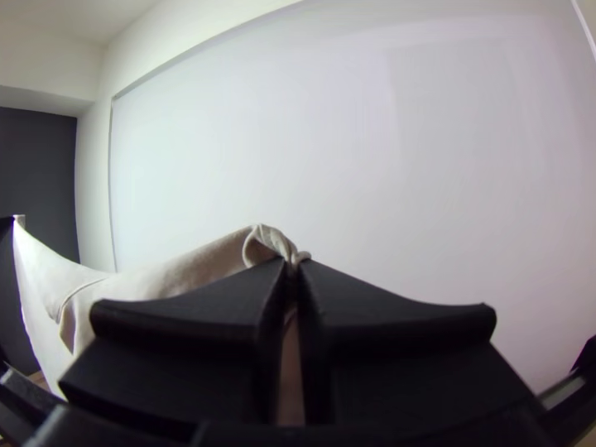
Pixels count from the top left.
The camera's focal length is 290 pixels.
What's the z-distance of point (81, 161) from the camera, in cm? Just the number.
131.4
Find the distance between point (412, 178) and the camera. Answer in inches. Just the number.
22.4
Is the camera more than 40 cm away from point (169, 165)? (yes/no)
yes
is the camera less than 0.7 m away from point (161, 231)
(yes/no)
no
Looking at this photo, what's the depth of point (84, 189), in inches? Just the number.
51.8
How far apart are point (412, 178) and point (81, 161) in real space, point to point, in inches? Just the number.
68.1
